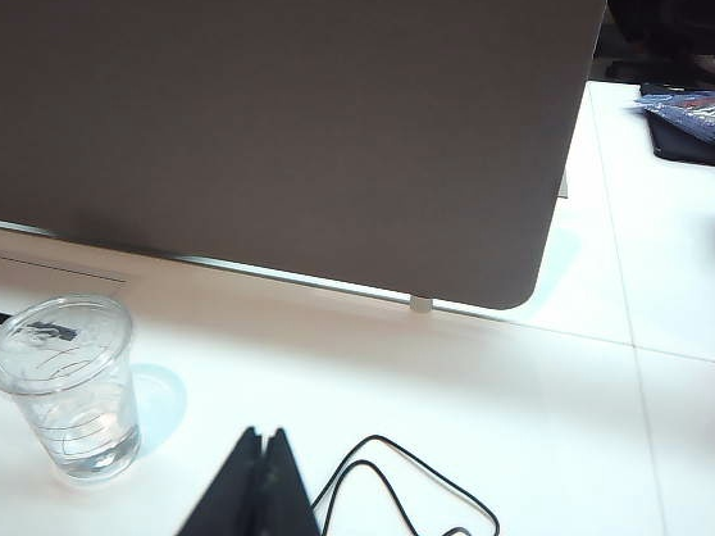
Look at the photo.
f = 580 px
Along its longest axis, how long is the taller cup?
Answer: Around 139 mm long.
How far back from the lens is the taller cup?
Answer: Approximately 376 mm.
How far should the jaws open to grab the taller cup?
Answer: 89 mm wide.
